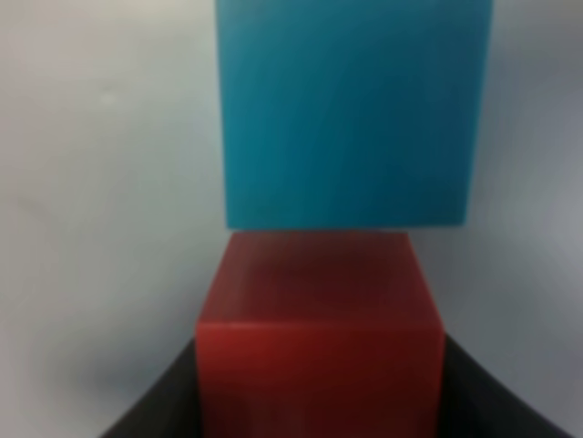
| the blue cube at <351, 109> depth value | 90 mm |
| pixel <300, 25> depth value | 86 mm |
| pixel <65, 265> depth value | 138 mm |
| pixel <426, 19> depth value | 87 mm |
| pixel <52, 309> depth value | 143 mm |
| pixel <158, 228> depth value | 137 mm |
